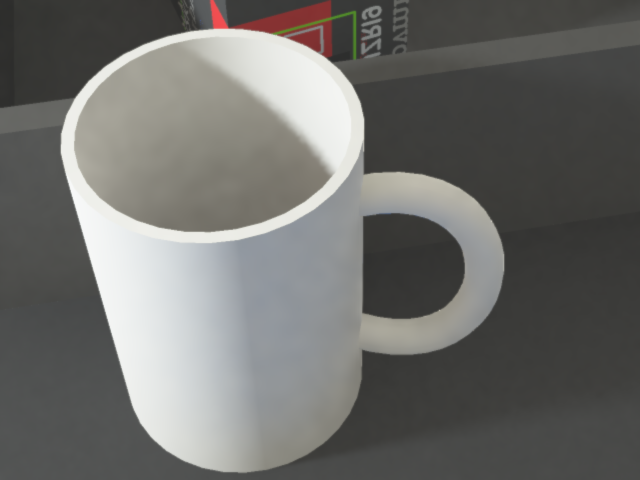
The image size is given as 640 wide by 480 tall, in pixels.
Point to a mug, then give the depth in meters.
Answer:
[267, 294], 0.259 meters

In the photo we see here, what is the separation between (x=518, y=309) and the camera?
1.159 feet

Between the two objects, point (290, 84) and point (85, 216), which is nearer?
point (85, 216)

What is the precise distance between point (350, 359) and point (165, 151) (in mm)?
76

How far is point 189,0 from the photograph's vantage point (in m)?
0.41

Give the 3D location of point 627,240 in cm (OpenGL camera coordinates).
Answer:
(10.1, 0.0, -37.0)

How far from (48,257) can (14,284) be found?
0.053 ft

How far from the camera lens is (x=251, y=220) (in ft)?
1.11

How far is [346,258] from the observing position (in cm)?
27.4

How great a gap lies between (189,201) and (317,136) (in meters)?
0.05

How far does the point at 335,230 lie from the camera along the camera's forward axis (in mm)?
260

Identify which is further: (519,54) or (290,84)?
(519,54)

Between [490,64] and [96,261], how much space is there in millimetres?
123

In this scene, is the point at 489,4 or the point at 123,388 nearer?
the point at 123,388

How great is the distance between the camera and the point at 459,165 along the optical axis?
0.34m

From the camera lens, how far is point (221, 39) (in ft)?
0.94

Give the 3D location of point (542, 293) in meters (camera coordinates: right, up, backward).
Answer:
(0.071, -0.017, -0.357)

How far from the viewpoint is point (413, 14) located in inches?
17.41
